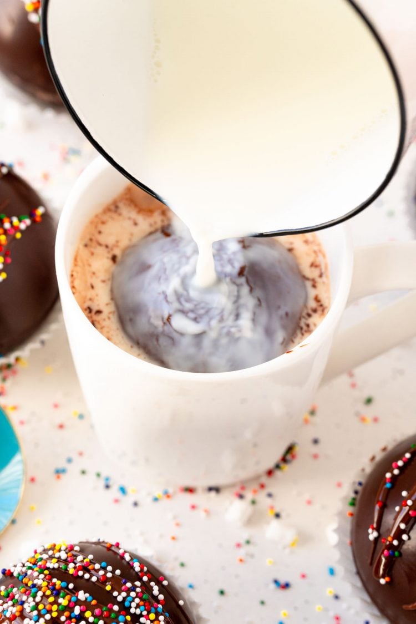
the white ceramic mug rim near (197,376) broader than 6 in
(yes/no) no
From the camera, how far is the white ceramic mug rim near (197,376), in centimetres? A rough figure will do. 34 cm.
